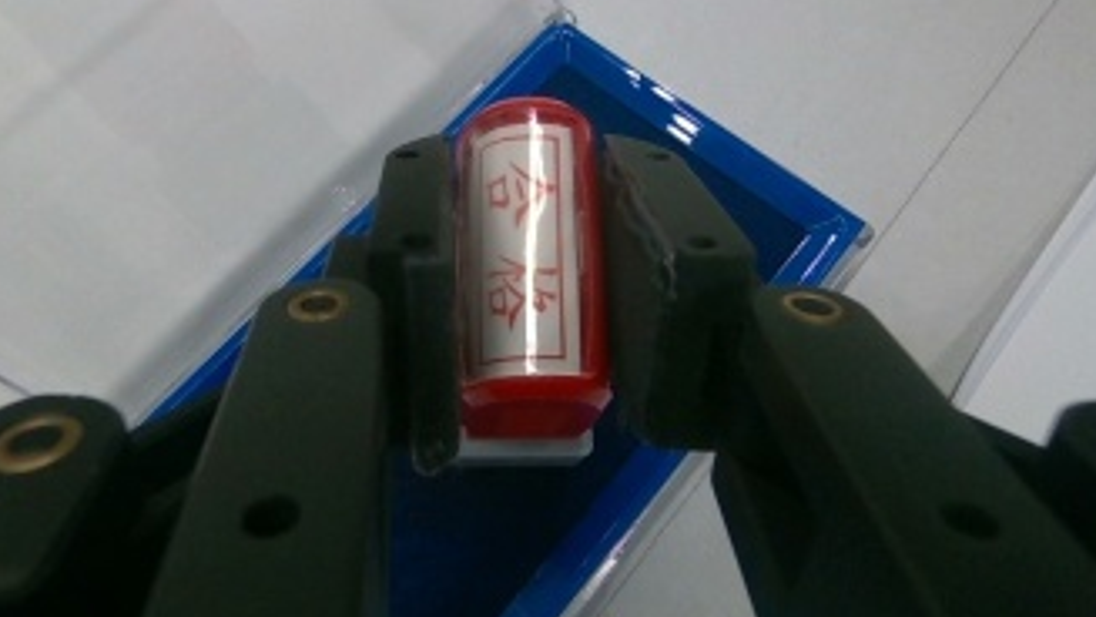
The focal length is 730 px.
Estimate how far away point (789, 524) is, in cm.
7.2
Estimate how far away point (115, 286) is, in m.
0.172
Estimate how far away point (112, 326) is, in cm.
16.8
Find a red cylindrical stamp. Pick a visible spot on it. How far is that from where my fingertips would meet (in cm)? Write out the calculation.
Where the fingertips would meet: pixel (508, 236), depth ≈ 10.8 cm
Red cylindrical stamp: pixel (527, 159), depth ≈ 10.5 cm
Forward = object depth - fingertip depth = 10.5 - 10.8 = -0.3 cm
Right of the fingertips ≈ 0.3 cm
Down from the fingertips ≈ -1.1 cm
Distance = √(forward² + right² + down²) = √((-0.3)² + 0.3² + (-1.1)²) = 1.2 cm
